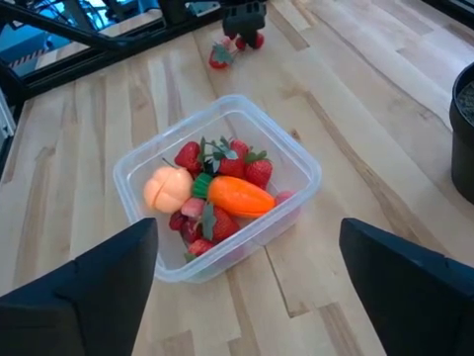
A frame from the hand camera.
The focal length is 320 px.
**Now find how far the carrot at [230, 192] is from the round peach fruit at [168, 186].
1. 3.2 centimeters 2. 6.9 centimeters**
2

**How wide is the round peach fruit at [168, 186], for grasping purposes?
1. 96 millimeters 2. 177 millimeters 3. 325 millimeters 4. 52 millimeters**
4

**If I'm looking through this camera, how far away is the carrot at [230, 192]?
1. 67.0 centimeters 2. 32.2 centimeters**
2

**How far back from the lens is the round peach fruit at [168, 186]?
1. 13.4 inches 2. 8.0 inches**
1

